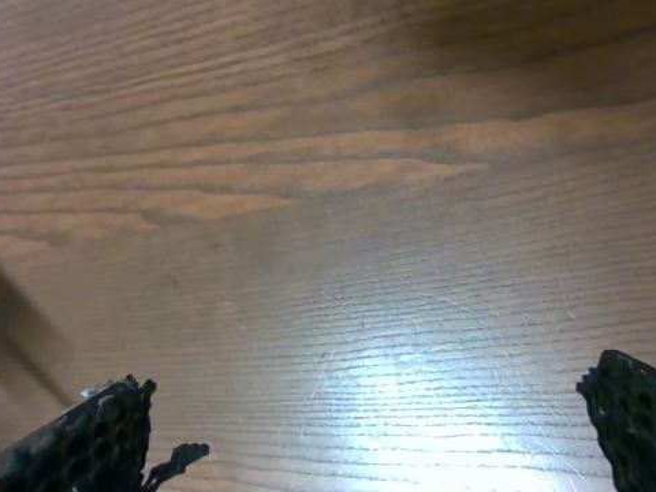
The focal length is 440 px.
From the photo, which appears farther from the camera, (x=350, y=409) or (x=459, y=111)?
(x=350, y=409)

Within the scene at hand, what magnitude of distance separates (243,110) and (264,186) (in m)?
0.046

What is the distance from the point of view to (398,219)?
238mm

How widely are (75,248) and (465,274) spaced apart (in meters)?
0.252

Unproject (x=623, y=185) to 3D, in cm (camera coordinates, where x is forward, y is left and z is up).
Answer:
(20.3, -14.2, 2.9)

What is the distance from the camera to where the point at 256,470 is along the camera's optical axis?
0.916 feet

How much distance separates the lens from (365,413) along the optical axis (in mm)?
254

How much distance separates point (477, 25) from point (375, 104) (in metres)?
0.064

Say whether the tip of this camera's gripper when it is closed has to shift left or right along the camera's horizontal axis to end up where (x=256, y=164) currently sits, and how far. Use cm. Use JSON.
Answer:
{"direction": "left", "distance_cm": 4.6}

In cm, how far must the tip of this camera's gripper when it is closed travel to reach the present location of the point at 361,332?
15.6

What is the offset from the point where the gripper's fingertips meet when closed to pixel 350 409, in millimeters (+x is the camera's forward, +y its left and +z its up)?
(161, -8, -60)

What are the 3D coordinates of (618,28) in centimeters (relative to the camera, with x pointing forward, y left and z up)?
(19.8, -13.6, 10.2)

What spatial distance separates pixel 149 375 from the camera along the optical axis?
0.296 metres

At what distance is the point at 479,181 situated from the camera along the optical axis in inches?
8.79

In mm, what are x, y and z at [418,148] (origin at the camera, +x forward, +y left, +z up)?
(231, -48, 51)

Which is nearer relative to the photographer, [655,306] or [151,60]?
[655,306]

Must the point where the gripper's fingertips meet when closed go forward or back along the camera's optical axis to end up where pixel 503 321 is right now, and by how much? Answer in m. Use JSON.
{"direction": "forward", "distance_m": 0.131}

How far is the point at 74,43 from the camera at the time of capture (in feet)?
0.950

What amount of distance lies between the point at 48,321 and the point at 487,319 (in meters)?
0.292

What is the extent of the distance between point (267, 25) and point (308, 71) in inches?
1.44

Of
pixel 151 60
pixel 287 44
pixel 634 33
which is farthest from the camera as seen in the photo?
pixel 151 60

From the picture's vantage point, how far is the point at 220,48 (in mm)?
259

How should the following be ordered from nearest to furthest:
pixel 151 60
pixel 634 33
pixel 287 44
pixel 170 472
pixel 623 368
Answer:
pixel 623 368
pixel 634 33
pixel 287 44
pixel 151 60
pixel 170 472

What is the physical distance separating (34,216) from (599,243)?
34.9 cm

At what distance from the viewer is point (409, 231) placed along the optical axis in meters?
0.236

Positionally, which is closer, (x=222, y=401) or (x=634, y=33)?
(x=634, y=33)

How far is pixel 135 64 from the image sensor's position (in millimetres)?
277
